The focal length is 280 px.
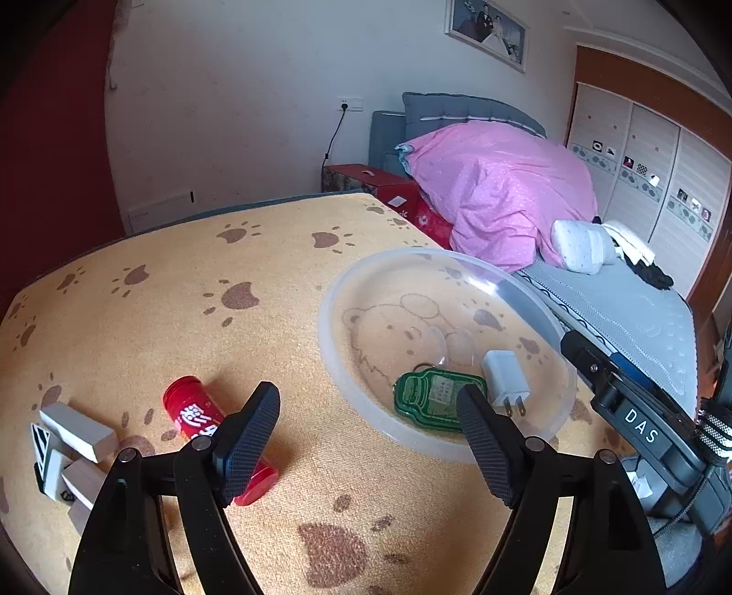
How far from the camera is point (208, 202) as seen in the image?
1.288 m

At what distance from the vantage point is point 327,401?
189 mm

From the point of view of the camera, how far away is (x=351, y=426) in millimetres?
177

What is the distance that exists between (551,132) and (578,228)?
2317 millimetres

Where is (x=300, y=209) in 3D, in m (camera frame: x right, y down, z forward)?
(-0.105, -0.158, 0.415)

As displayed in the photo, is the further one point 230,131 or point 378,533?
point 230,131

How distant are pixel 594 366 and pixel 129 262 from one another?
1.605 feet

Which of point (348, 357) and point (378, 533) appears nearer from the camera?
point (378, 533)

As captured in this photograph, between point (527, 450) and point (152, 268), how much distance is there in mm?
387

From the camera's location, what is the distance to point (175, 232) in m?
0.341

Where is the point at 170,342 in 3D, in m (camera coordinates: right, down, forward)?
(-0.173, 0.027, 0.204)

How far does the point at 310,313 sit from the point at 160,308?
0.159 metres

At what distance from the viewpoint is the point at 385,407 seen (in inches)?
7.39

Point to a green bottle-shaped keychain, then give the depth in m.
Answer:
(430,398), 0.177 m

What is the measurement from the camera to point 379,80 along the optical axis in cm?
127.8

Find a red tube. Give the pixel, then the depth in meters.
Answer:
(201, 421), 0.135 meters

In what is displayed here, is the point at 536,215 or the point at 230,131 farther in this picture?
the point at 230,131

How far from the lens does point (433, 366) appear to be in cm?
22.0

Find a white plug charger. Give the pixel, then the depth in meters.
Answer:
[503,375], 0.193 meters

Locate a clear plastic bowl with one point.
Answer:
[348, 375]

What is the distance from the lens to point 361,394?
0.158 meters
